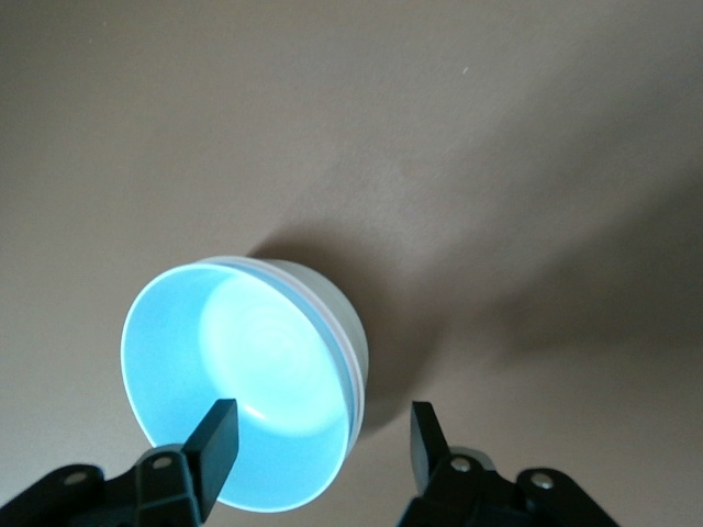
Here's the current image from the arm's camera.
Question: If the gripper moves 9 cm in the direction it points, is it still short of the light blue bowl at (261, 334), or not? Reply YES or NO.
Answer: NO.

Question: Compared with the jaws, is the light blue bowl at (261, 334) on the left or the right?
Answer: Easy: left.

